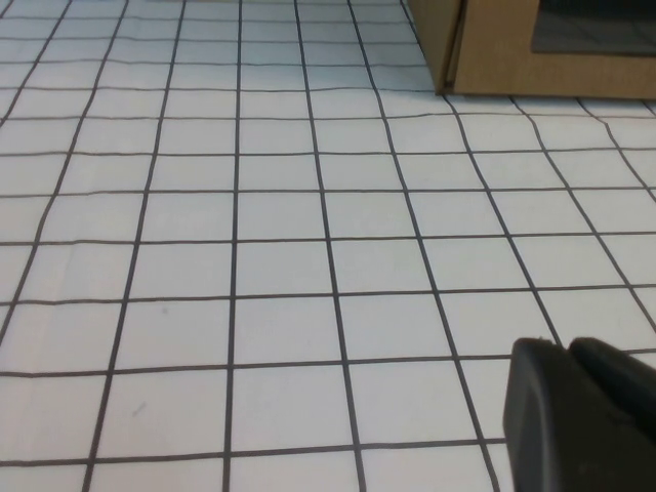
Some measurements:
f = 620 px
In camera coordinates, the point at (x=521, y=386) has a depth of 10.8 cm.
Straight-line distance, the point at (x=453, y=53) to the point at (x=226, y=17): 19.6 cm.
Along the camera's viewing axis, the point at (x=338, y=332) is 27.0 cm out.
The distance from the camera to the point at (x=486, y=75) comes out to 40.6 cm.
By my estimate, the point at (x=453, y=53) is 40.4 cm from the camera.
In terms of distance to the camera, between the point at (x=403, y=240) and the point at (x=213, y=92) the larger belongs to the point at (x=213, y=92).
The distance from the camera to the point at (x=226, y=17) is 49.8 cm.
